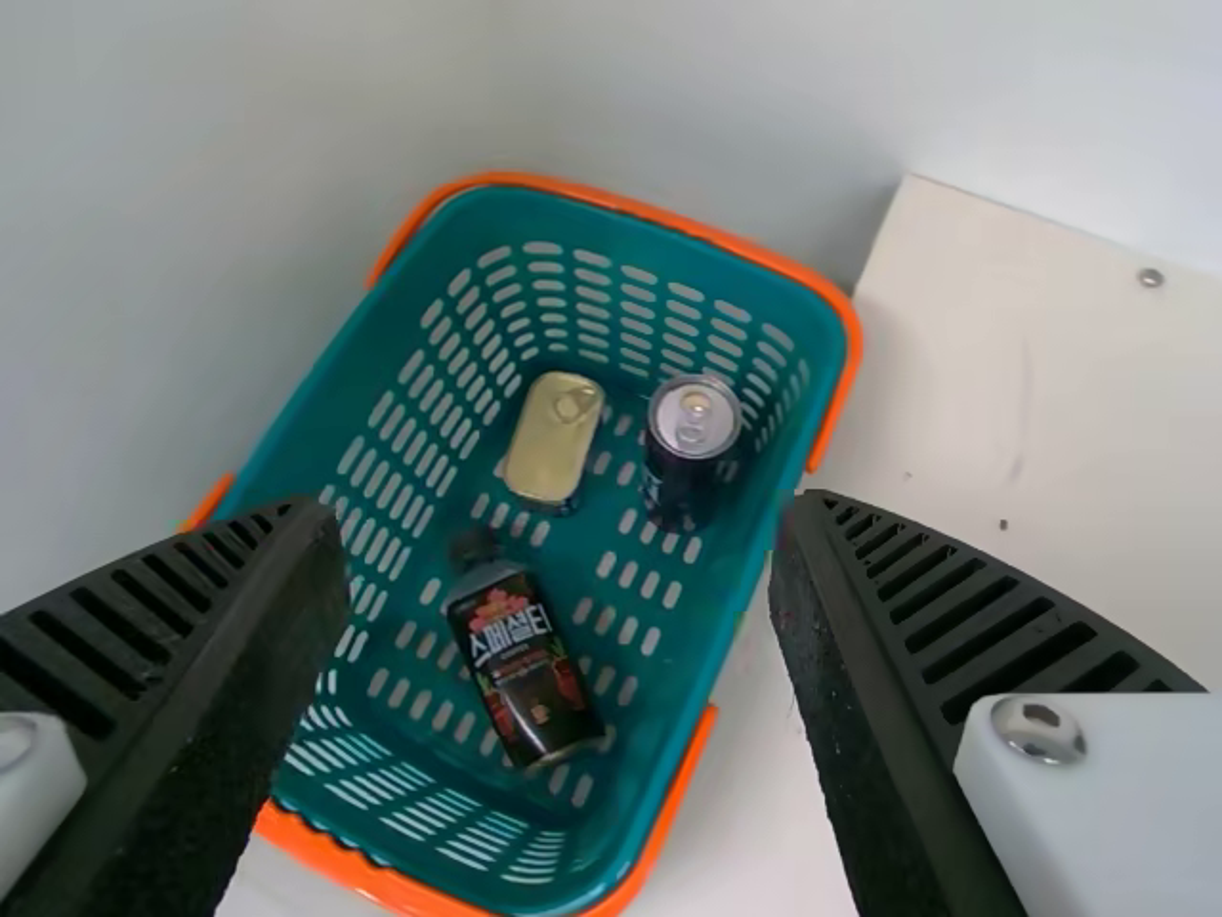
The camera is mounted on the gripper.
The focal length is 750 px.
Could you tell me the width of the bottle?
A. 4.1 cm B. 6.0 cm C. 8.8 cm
B.
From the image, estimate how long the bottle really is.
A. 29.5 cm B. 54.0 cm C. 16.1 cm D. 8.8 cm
C.
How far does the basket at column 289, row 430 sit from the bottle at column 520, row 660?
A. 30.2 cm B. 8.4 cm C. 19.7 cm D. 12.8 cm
C.
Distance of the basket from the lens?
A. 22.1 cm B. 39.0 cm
B.
